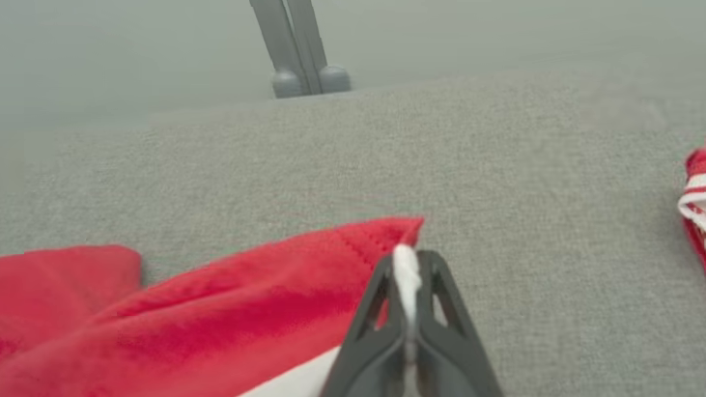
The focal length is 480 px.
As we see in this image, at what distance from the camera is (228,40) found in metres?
0.66

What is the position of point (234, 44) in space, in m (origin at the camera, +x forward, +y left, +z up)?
(0.662, 0.157, 0.204)

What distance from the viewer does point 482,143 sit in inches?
11.76

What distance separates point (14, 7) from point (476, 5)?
59.4 cm

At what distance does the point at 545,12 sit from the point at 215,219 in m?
0.50

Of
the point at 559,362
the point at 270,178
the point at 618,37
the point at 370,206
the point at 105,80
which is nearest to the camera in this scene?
the point at 559,362

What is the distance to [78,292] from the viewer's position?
0.702 ft

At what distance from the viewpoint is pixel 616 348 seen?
18.6 centimetres

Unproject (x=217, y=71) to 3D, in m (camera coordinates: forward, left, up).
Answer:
(0.694, 0.188, 0.176)

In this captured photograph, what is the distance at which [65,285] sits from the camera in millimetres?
215

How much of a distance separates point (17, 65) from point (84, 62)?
0.10m

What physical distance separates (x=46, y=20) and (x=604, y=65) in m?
0.68

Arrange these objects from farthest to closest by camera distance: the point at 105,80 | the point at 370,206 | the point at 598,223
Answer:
the point at 105,80 → the point at 370,206 → the point at 598,223

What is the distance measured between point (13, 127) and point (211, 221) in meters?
0.70

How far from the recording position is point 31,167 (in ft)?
1.24

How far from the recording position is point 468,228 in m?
0.25

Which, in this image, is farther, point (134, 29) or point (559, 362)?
point (134, 29)

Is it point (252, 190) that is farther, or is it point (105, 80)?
point (105, 80)

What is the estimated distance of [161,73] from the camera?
70.6 centimetres

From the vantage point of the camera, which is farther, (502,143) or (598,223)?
(502,143)

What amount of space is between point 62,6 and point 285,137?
1.610 ft

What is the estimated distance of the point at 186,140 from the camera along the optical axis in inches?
14.44

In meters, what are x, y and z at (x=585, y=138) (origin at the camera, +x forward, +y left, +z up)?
(0.284, -0.143, 0.037)
